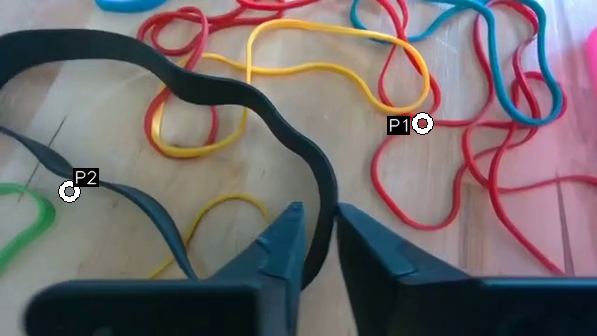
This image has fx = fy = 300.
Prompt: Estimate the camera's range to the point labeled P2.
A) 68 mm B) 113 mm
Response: B

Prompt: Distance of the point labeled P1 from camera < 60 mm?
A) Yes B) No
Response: B

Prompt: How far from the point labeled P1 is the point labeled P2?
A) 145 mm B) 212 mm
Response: A

